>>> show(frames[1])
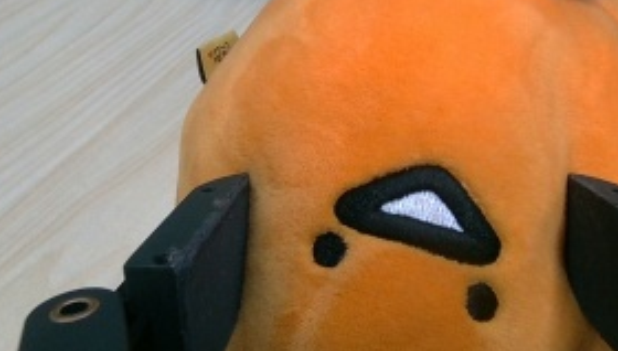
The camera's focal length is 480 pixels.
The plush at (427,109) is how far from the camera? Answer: 0.082 m
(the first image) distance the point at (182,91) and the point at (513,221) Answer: 0.193 m
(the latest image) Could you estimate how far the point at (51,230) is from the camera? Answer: 0.189 m
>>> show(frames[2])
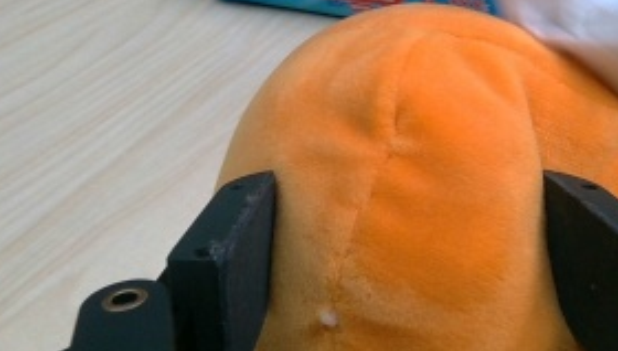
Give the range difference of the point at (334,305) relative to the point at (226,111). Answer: -0.170 m
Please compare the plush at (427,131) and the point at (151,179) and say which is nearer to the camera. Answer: the plush at (427,131)
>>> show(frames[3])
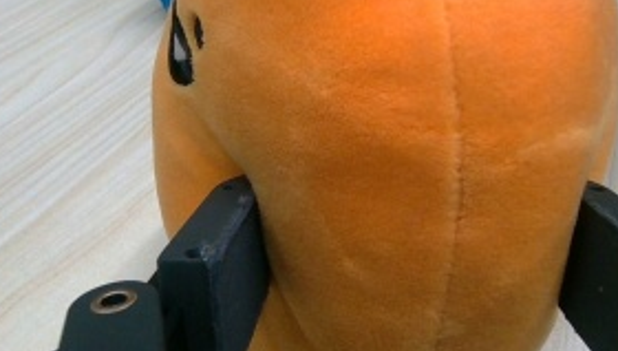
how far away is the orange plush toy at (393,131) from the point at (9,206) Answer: 0.196 m
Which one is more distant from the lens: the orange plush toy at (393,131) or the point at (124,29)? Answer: the point at (124,29)
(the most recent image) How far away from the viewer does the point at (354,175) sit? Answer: 0.069 m
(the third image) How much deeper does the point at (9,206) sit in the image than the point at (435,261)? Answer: 0.139 m
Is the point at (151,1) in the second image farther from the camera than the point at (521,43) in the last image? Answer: yes
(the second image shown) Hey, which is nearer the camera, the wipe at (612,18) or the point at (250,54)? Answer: the wipe at (612,18)
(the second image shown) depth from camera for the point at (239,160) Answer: 0.104 m
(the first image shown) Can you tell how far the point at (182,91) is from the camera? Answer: 0.239 m
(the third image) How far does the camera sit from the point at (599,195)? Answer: 0.080 m
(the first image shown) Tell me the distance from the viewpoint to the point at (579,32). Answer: 0.093 m
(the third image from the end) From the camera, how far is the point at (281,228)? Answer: 0.086 m
